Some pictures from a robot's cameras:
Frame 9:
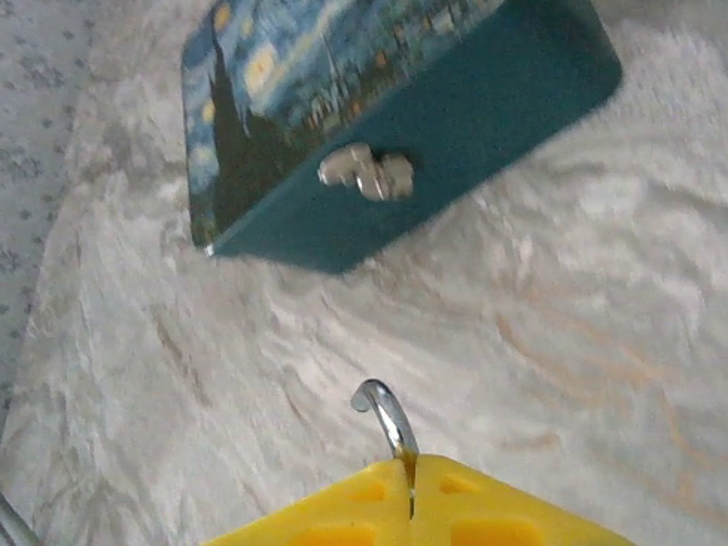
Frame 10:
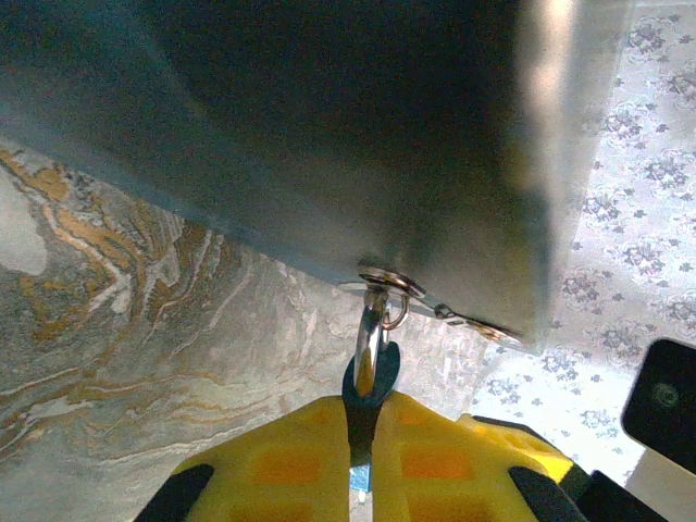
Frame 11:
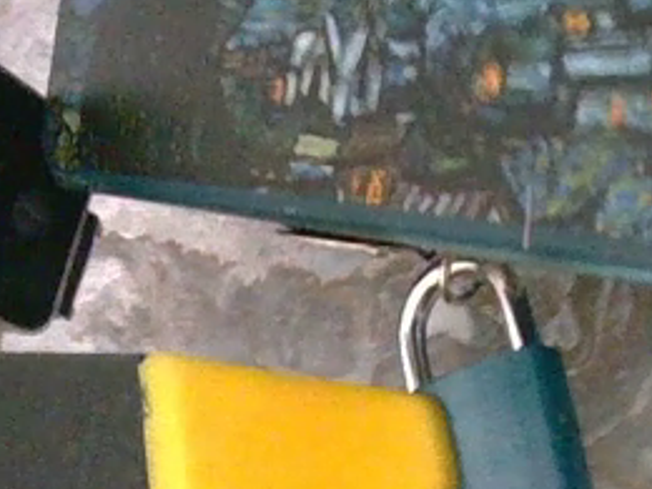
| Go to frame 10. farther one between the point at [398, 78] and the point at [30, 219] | point at [30, 219] |
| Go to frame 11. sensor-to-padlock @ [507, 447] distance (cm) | 11.8 |
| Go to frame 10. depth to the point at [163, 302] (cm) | 9.3 |
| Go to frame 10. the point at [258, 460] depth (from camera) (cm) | 6.7 |
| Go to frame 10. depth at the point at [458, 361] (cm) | 42.2 |
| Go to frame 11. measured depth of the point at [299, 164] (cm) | 11.0 |
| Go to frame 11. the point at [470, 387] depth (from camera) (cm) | 12.4 |
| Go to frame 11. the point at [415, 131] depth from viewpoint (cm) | 9.4 |
